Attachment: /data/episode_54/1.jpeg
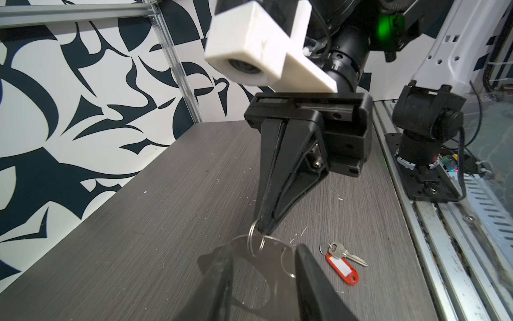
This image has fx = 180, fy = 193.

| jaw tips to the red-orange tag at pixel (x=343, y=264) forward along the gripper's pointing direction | 10 centimeters. |
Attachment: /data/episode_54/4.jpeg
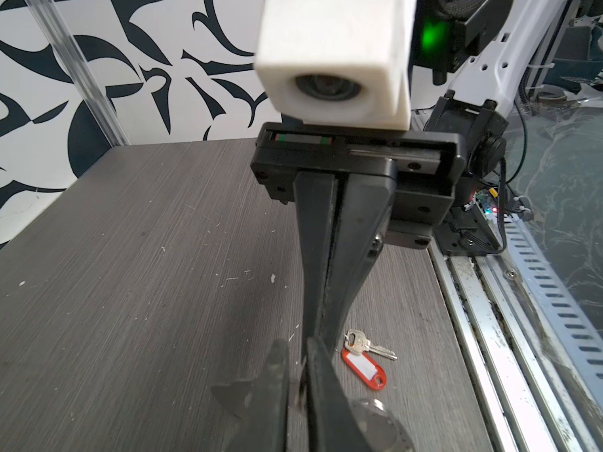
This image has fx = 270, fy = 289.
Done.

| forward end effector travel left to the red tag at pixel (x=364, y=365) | 11 centimeters. |
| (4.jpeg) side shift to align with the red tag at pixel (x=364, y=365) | Right: 7 centimeters. |
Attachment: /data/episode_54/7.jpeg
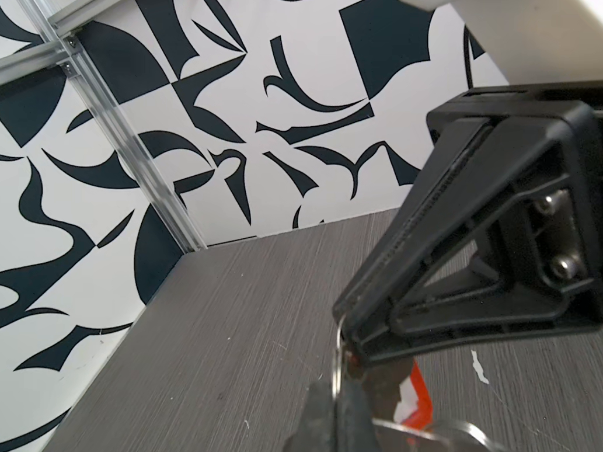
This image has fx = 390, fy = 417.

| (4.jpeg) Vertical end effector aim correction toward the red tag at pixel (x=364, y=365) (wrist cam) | Down. |
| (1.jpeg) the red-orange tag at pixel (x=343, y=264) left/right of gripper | Right. |
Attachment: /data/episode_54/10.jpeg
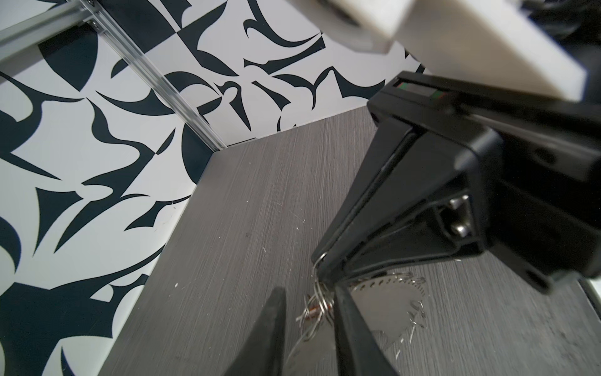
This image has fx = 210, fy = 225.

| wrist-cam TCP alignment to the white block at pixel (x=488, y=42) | Right: 5 centimeters, up: 9 centimeters. |
